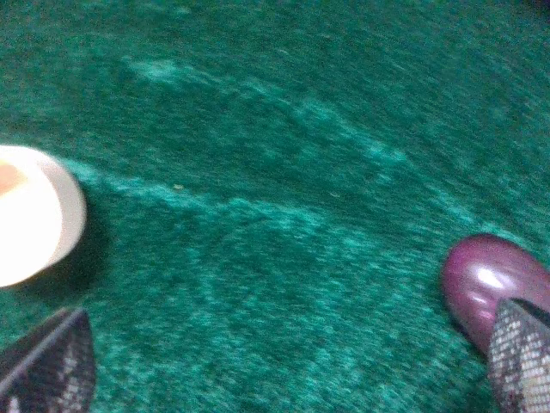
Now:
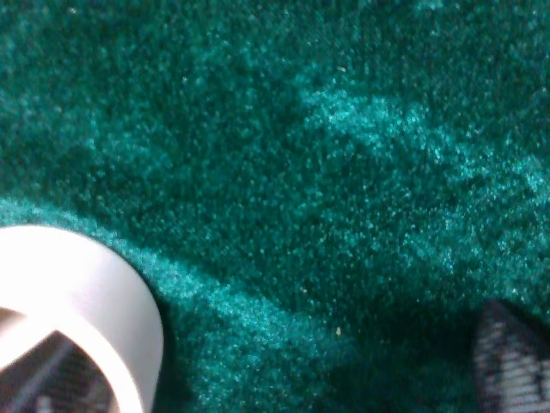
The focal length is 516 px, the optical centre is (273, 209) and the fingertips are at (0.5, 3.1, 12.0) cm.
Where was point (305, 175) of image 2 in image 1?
[142, 107]
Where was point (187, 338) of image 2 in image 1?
[101, 207]
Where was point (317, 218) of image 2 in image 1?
[155, 129]
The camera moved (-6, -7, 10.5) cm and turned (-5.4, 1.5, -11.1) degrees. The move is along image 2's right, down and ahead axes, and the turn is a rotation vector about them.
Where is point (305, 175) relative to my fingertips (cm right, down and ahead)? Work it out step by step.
Match in image 1: (142, 107)
Lens distortion: small
With the camera's turn undone = (142, 107) rotated by (5.4, -1.5, 11.1) degrees = (152, 29)
Parallax in x = 152 - 305 = -153 px
Pixels from centre = 152 - 273 = -121 px
Depth = (focal length * move right - pixels from centre * move ahead) / parallax = (516 * (-6) - (-121) * 10.5) / (-153) = (-3096 - (-1270.5)) / (-153) = -1825.5 / (-153) = 11.9 cm
Right of the camera = (x - centre x) * depth / focal length = (305 - 273) * 11.9 / 516 = 0.7 cm
Down from the camera = (y - centre y) * depth / focal length = (175 - 209) * 11.9 / 516 = -0.8 cm
From the fingertips = (right, down, depth) - fingertips = (0.7, -0.8, 11.9) - (0.5, 3.1, 12.0) = (0.2, -3.9, -0.1) cm
Between the fingers? no
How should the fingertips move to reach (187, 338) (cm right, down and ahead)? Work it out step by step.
Match in image 1: (101, 207)
Lens distortion: small
With the camera's turn undone = (101, 207) rotated by (5.4, -1.5, 11.1) degrees = (93, 123)
Parallax in y = 123 - 338 = -215 px
Pixels from centre = 123 - 209 = -86 px
Depth = (focal length * move down - pixels from centre * move ahead) / parallax = (516 * (-7) - (-86) * 10.5) / (-215) = (-3612 - (-903)) / (-215) = -2709 / (-215) = 12.6 cm
Right of the camera = (x - centre x) * depth / focal length = (187 - 273) * 12.6 / 516 = -2.1 cm
Down from the camera = (y - centre y) * depth / focal length = (338 - 209) * 12.6 / 516 = 3.1 cm
From the fingertips = (right, down, depth) - fingertips = (-2.1, 3.1, 12.6) - (0.5, 3.1, 12.0) = (-2.6, 0.0, 0.6) cm
Between the fingers? maybe
